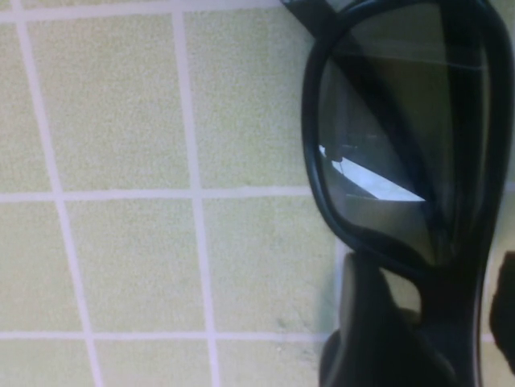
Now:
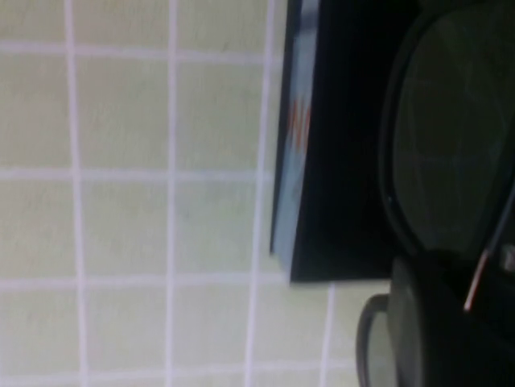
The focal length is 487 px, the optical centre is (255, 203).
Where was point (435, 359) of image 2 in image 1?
on the gripper
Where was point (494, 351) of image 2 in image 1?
on the gripper
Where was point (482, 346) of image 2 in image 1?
on the gripper
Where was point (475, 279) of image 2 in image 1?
on the gripper
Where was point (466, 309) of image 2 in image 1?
on the gripper
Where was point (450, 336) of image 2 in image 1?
on the gripper
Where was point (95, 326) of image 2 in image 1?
out of view
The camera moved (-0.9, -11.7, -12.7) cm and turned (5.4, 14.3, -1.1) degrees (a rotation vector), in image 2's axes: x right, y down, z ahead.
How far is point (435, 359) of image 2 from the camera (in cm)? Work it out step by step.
Same point in image 1: it moves with the camera, so can't triangulate
Depth ≈ 7.4 cm
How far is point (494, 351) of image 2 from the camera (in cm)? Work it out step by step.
Same point in image 1: it moves with the camera, so can't triangulate
Depth ≈ 7.6 cm
